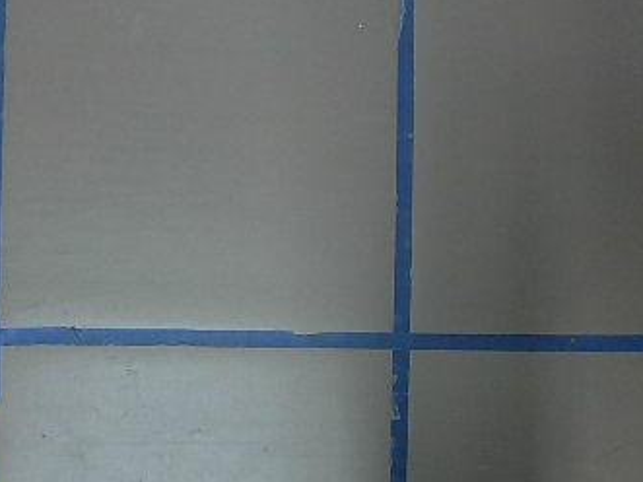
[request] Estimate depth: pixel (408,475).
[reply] around 53.1 cm
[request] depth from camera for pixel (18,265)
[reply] around 53.1 cm
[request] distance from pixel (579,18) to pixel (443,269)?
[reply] around 16.6 cm
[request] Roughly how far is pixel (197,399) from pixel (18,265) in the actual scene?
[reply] around 13.0 cm
